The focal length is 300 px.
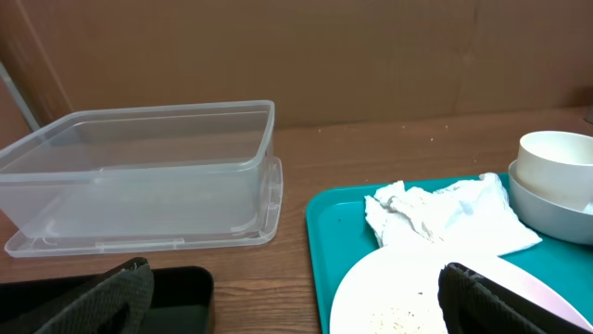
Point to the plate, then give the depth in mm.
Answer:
[398, 297], 254 mm

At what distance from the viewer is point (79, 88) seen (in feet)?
1.880

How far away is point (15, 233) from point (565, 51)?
3.056 feet

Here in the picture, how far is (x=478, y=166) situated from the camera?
44.5cm

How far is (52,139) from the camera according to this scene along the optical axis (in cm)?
39.6

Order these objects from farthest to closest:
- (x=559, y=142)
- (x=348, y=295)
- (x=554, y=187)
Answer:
(x=559, y=142) > (x=554, y=187) > (x=348, y=295)

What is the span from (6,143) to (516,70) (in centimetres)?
97.4

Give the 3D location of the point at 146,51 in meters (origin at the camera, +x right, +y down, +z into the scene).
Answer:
(-0.274, -0.210, 0.540)

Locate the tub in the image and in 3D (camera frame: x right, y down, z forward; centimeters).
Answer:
[139,172], at (-15.6, 0.4, 29.4)

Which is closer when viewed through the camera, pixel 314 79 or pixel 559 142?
pixel 559 142

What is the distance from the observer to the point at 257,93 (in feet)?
1.916

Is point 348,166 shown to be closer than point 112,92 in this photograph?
Yes

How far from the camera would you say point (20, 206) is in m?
0.320

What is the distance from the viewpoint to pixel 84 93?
57.8 cm

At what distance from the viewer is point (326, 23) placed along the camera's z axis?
1.709ft

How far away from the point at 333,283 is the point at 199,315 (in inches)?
4.82

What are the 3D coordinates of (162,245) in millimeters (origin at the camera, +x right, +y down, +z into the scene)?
(-152, 87, 336)

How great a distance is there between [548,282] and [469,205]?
9.2 centimetres

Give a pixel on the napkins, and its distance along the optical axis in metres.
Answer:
(445, 218), 0.311 metres

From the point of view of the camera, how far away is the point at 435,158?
1.558ft
